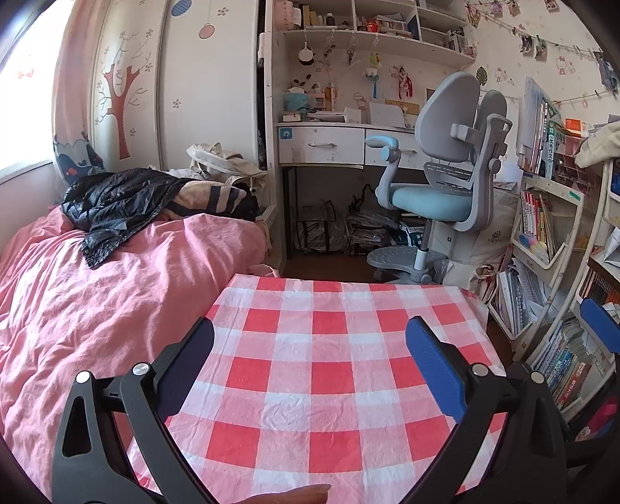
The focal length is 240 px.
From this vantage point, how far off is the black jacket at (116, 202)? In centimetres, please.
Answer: 58.4 cm
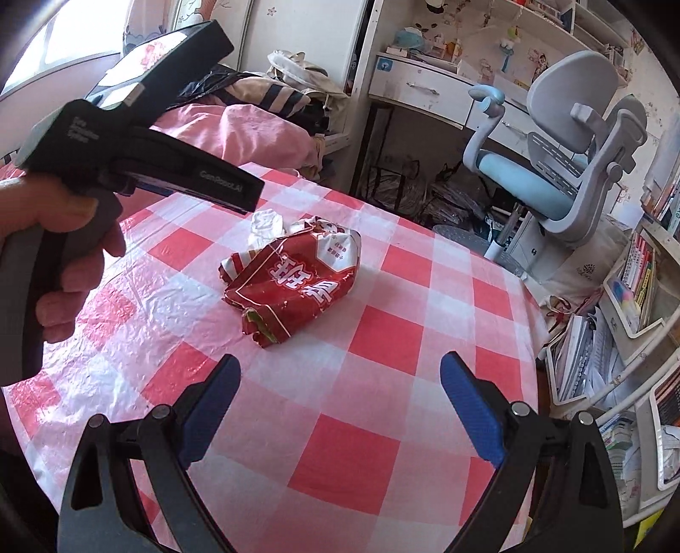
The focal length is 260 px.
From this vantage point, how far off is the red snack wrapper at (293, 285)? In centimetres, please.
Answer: 21.5 cm
